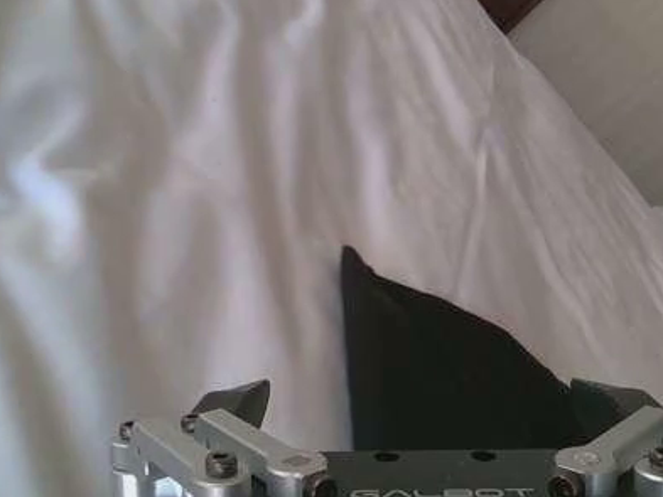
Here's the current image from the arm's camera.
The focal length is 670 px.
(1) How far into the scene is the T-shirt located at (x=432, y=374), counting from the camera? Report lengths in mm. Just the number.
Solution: 332
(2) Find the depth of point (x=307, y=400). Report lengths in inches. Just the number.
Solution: 10.5
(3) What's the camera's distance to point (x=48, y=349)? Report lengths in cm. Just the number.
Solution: 20.2
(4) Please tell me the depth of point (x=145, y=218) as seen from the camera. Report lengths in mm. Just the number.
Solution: 267
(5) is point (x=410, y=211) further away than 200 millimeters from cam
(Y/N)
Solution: Y
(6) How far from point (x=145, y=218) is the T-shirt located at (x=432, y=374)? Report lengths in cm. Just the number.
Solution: 15.9
